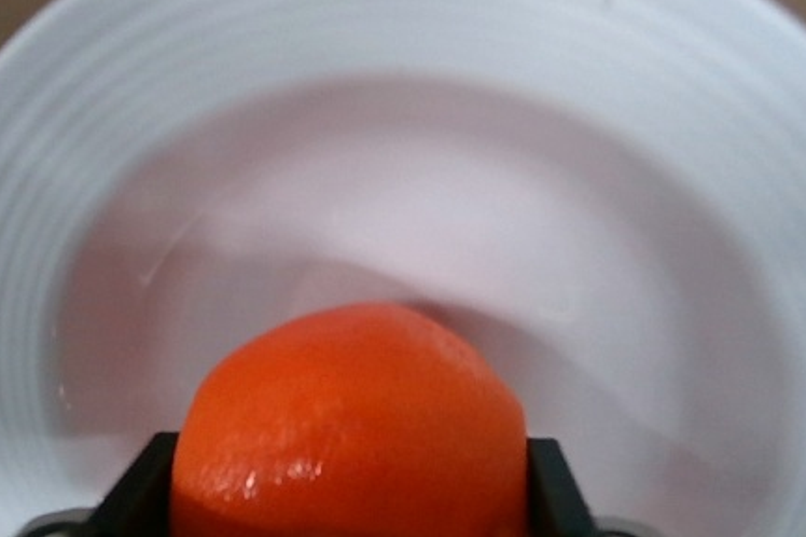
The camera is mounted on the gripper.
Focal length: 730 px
[request] How far apart sideways are the gripper tips and the plate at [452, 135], and in what direction?
[A] 2.0 cm right [B] 2.0 cm left
[reply] A
[request] In 3D, how far are the fingertips from the orange?
[A] 43.6 cm [B] 10.2 cm [C] 4.9 cm [D] 21.1 cm
[reply] C
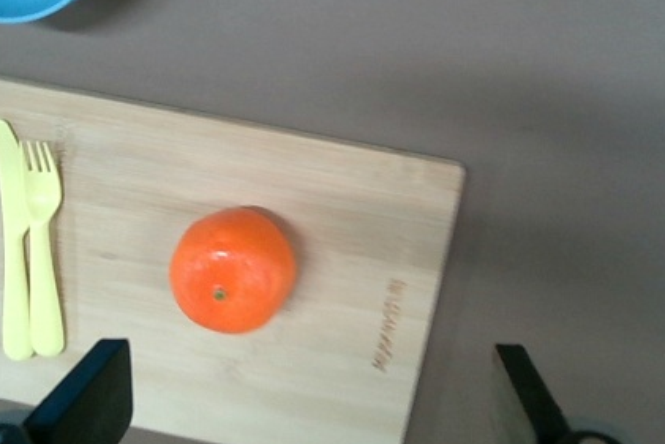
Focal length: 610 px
[request] How far apart sideways are the gripper tips and the orange, and in what direction?
[A] 5.8 cm left [B] 5.8 cm right
[reply] A
